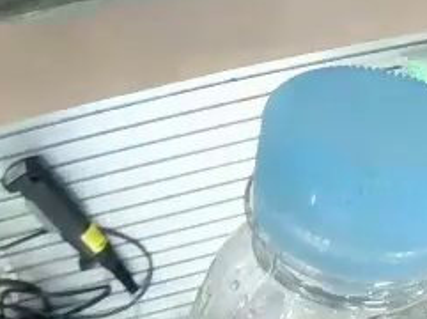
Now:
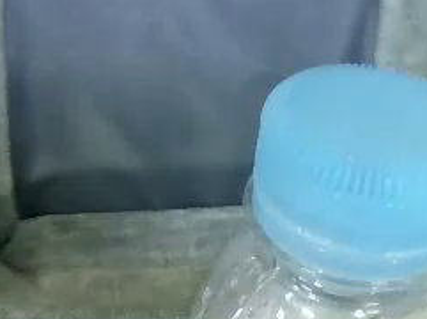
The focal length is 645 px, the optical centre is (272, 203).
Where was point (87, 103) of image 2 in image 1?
out of view
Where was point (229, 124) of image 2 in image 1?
out of view
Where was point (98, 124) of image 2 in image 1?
out of view
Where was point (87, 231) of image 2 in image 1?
out of view
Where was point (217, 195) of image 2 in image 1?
out of view
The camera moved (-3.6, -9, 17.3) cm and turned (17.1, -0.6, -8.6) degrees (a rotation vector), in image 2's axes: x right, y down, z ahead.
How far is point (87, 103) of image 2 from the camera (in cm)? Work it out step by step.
In image 1: out of view, so can't triangulate
Estimated depth ≈ 33.7 cm
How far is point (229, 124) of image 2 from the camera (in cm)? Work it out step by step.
In image 1: out of view, so can't triangulate
Estimated depth ≈ 35.6 cm
